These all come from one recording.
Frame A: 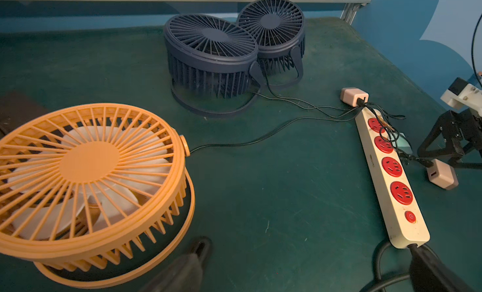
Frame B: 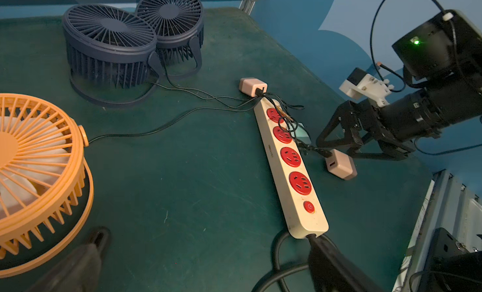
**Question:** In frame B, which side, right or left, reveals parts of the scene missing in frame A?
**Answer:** right

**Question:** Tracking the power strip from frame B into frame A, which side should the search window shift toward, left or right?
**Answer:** right

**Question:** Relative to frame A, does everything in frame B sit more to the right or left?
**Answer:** left

